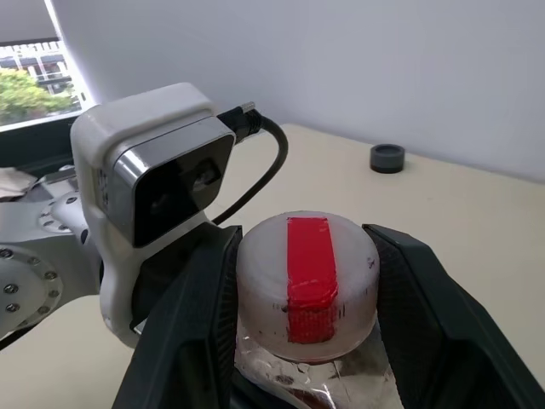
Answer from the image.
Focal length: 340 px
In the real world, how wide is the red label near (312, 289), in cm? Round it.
1
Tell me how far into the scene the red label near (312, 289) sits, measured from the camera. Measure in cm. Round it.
8
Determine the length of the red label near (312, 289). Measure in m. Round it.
0.03
